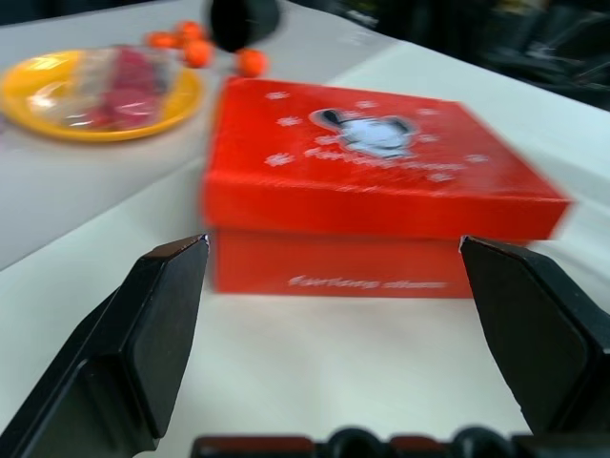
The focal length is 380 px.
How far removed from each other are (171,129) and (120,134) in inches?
2.27

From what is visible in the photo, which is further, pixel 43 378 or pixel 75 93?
pixel 75 93

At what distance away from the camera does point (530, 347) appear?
73 millimetres

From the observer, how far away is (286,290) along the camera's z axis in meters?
0.250

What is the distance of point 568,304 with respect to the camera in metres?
0.066

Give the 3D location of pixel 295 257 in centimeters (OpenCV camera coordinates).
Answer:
(-0.5, 1.6, 23.2)

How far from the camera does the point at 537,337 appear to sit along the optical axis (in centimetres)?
7.1

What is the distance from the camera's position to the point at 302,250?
22.9cm

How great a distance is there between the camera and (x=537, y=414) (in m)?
0.071

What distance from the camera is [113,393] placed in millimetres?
61

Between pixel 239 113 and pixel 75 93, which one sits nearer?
pixel 239 113

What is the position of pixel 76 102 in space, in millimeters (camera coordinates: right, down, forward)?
(-226, -128, 370)

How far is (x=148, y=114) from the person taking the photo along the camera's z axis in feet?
1.124

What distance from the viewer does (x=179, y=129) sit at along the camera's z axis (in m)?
0.385

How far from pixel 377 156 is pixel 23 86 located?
0.366 metres

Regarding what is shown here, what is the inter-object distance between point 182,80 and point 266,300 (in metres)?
0.312

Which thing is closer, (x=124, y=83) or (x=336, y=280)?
(x=336, y=280)

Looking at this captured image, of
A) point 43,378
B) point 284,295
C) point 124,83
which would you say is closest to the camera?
point 43,378

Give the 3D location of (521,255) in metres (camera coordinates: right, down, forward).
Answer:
(0.046, 0.005, 0.080)

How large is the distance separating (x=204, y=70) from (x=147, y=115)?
189 millimetres

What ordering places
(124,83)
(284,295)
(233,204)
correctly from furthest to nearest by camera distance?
(124,83), (284,295), (233,204)

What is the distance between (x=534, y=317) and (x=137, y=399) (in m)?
0.074

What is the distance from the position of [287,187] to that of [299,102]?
110 mm
